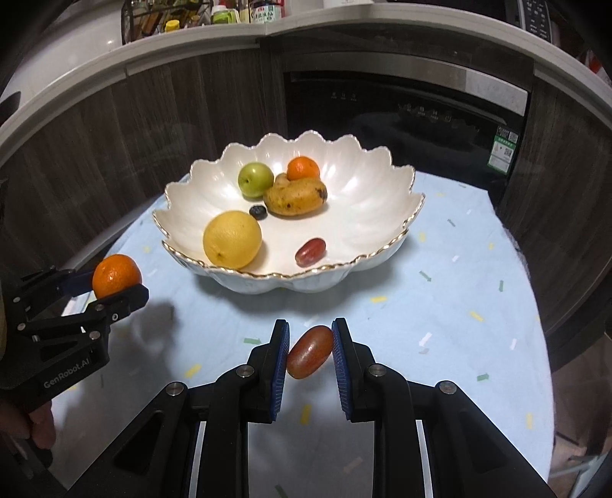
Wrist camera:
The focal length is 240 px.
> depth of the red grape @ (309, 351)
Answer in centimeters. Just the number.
10.6
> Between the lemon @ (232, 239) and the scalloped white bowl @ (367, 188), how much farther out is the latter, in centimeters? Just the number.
9.8
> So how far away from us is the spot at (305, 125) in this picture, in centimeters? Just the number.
57.1
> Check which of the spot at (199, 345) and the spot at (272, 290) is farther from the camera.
spot at (272, 290)
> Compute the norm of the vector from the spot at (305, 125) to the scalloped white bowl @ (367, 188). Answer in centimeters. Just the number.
40.9
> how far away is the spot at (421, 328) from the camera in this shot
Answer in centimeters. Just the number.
17.7
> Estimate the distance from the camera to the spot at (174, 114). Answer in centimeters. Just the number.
39.3
